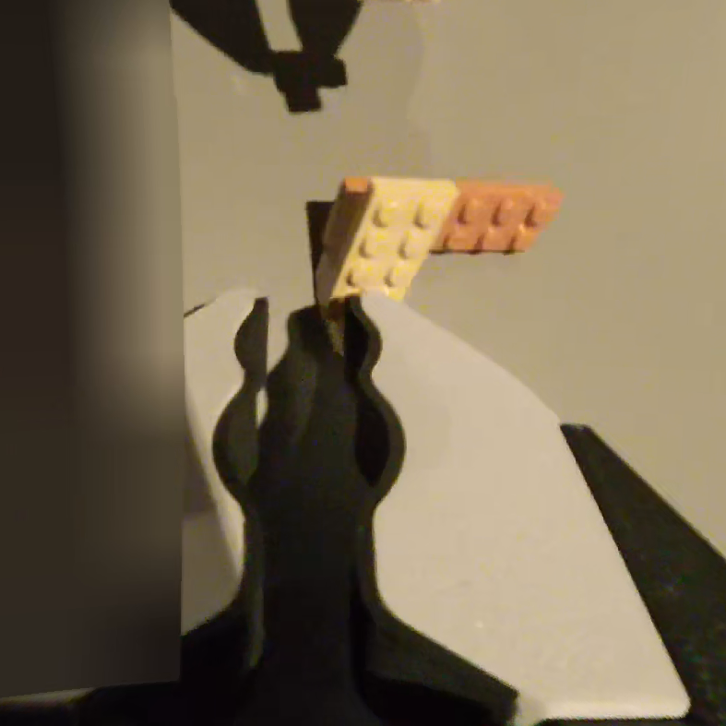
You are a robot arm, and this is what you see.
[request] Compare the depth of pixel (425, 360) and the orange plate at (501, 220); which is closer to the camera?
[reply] pixel (425, 360)
